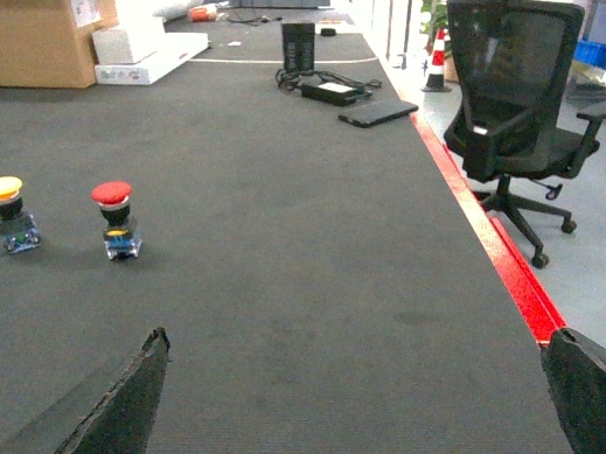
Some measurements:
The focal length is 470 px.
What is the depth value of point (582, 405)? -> Approx. 8 cm.
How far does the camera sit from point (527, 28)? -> Approx. 150 cm.
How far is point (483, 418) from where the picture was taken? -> Approx. 34 cm.
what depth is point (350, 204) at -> Approx. 64 cm.
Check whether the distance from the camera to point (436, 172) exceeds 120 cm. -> No.
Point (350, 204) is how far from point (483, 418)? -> Approx. 36 cm.
